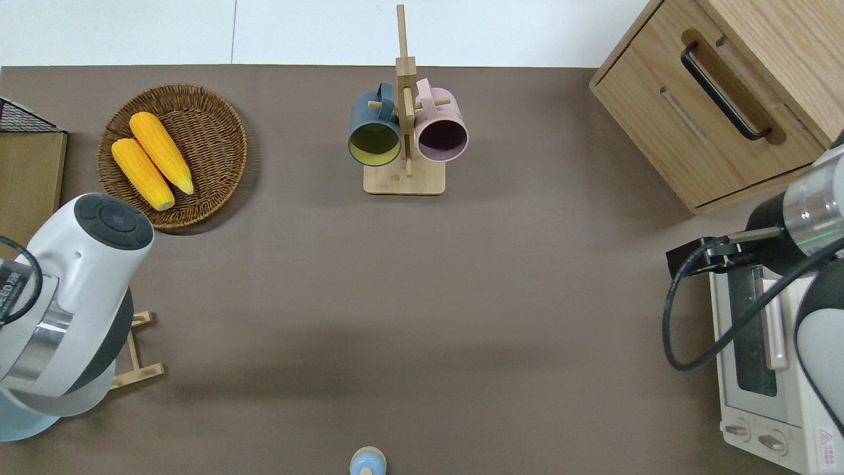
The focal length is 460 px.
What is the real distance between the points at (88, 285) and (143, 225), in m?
0.075
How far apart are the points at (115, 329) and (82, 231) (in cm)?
9.1
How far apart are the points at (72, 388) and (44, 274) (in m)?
0.100
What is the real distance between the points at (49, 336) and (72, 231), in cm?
9.0
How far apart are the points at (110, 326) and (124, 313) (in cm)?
2.4
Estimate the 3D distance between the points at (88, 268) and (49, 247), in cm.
4.8
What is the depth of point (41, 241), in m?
0.410
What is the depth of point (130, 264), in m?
0.423
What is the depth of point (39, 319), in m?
0.366
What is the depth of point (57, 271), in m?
0.407
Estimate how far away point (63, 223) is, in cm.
39.7
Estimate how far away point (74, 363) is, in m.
0.378
